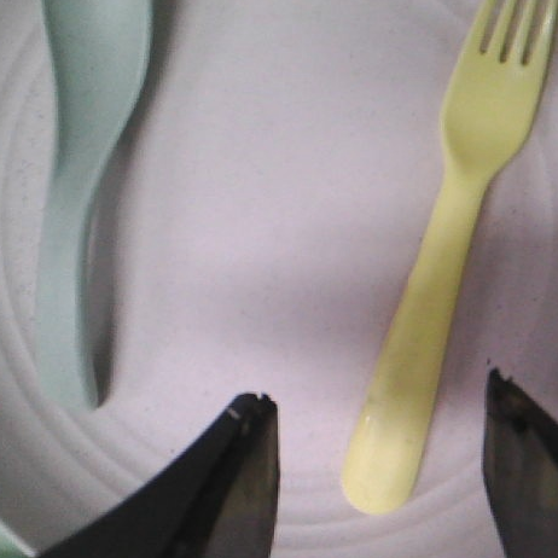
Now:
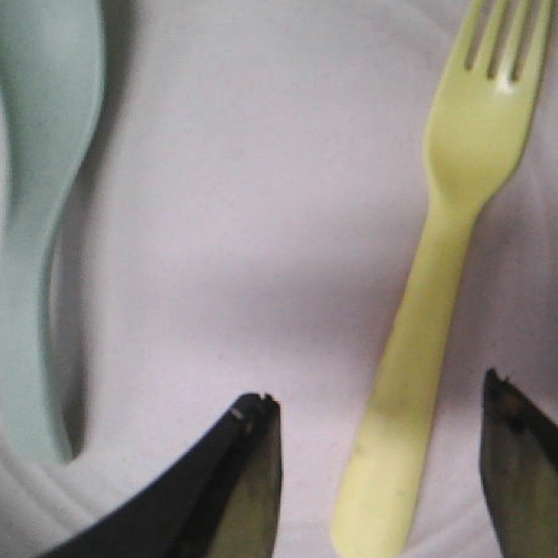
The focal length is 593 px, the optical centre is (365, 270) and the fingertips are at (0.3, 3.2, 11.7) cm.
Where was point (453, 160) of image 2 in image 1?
[466, 132]
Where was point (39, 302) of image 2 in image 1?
[78, 254]
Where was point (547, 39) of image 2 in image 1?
[556, 26]
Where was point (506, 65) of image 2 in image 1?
[517, 50]
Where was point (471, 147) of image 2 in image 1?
[483, 123]
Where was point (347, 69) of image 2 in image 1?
[371, 51]
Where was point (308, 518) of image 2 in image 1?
[319, 467]
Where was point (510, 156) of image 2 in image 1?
[519, 132]
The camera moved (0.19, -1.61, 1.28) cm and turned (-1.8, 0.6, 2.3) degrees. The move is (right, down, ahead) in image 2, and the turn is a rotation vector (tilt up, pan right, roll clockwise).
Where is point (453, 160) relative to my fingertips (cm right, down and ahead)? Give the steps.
In image 1: (466, 132)
Lens distortion: small
With the camera's turn undone = (466, 132) rotated by (1.8, -0.6, -2.3) degrees = (454, 109)
Shift in y = 109 − 160 = -51 px
Pixels from centre = 109 − 270 = -161 px
Depth = (focal length × move down − pixels from centre × move ahead) / shift = (593 × (-1.61) − (-161) × 1.28) / (-51) = (-954.73 − (-206.08)) / (-51) = -748.65 / (-51) = 14.7 cm
Right of the camera = (x − centre x) × depth / focal length = (453 − 365) × 14.7 / 593 = 2.2 cm
Down from the camera = (y − centre y) × depth / focal length = (160 − 270) × 14.7 / 593 = -2.7 cm
Offset = (right, down, depth) − fingertips = (2.2, -2.7, 14.7) − (0.3, 3.2, 11.7) = (1.9, -5.9, 3.0) cm
Would closing now pinch that exact spot? no
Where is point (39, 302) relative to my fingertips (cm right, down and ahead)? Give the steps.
In image 1: (78, 254)
Lens distortion: small
With the camera's turn undone = (78, 254) rotated by (1.8, -0.6, -2.3) degrees = (69, 247)
Shift in y = 247 − 302 = -55 px
Pixels from centre = 247 − 270 = -23 px
Depth = (focal length × move down − pixels from centre × move ahead) / shift = (593 × (-1.61) − (-23) × 1.28) / (-55) = (-954.73 − (-29.44)) / (-55) = -925.29 / (-55) = 16.8 cm
Right of the camera = (x − centre x) × depth / focal length = (39 − 365) × 16.8 / 593 = -9.2 cm
Down from the camera = (y − centre y) × depth / focal length = (302 − 270) × 16.8 / 593 = 0.9 cm
Offset = (right, down, depth) − fingertips = (-9.2, 0.9, 16.8) − (0.3, 3.2, 11.7) = (-9.5, -2.3, 5.1) cm
Would closing now pinch that exact spot? no
